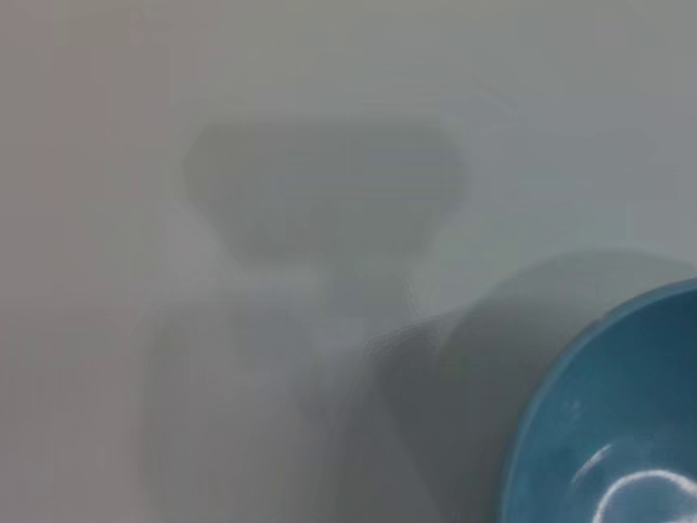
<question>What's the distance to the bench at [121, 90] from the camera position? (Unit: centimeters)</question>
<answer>28.3 cm.</answer>
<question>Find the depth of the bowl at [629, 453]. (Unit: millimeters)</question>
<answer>249 mm.</answer>
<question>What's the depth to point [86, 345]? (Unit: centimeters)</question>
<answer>25.4 cm.</answer>
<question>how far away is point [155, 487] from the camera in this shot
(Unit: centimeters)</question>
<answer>24.2 cm.</answer>
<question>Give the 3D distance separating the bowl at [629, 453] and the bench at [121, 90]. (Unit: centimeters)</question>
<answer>22.5 cm.</answer>
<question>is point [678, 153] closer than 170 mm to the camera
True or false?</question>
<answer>False.</answer>
